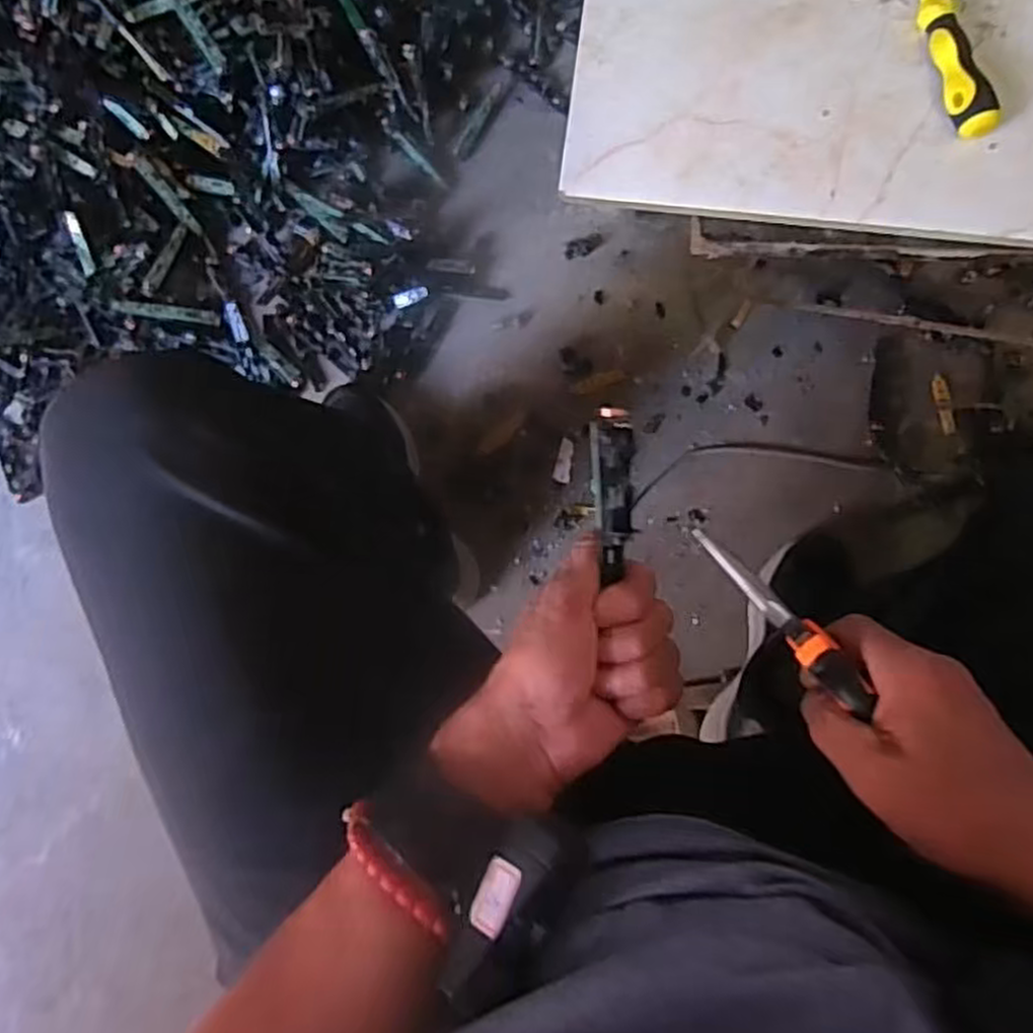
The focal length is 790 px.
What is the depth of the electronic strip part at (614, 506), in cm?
38.0
